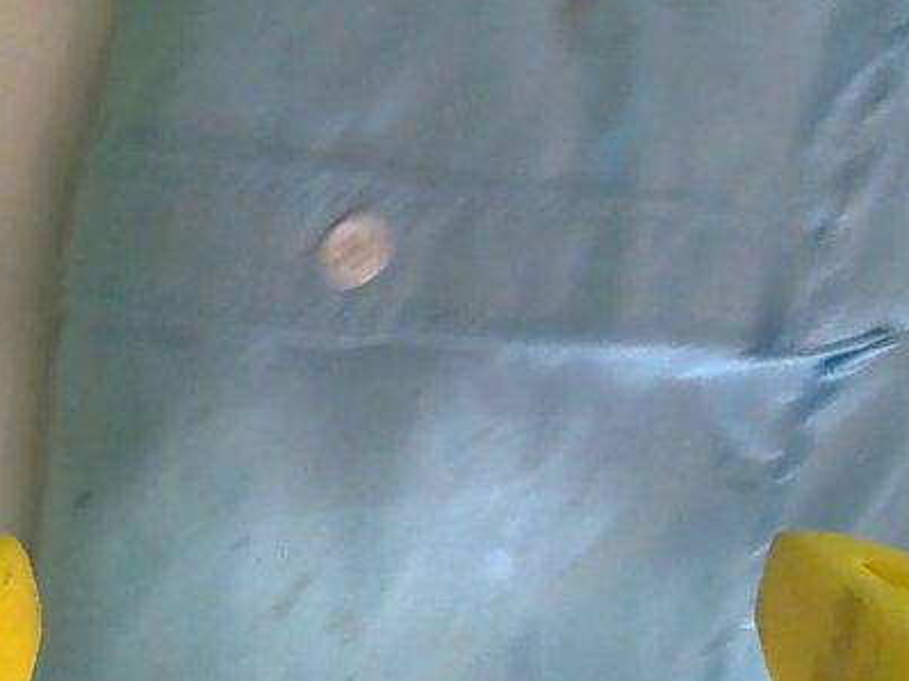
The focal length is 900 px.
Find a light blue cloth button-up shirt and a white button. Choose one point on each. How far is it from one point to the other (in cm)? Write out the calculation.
Light blue cloth button-up shirt: pixel (518, 44), depth ≈ 16.5 cm
White button: pixel (354, 251), depth ≈ 15.1 cm
Difference across the image ≈ 4.8 cm
Depth difference = 16.5 - 15.1 = 1.4 cm
Total distance = √(difference across the image² + depth difference²) = √(4.8² + 1.4²) = 5.0 cm
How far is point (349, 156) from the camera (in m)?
0.15
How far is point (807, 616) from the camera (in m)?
0.08
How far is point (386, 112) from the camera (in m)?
0.15
